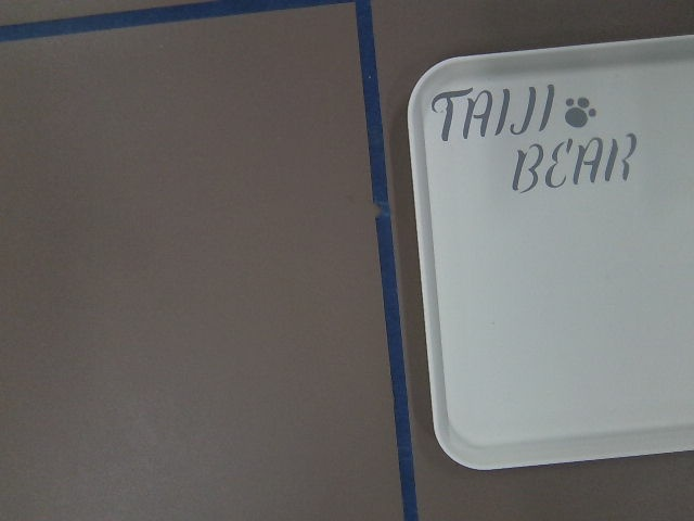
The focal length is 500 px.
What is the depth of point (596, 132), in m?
0.323
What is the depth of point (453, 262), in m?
0.332
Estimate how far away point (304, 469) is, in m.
0.350
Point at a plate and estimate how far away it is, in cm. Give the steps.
Position in the image: (564, 315)
Opposite edges: (547, 49), (583, 460)
Size in pixels = sqrt((583 - 547)**2 + (460 - 49)**2) = 413 px
Physical size ~ 26.9 cm
Depth = focal length * physical size / size in pixels = 500 * 26.9 / 413 = 32.6 cm
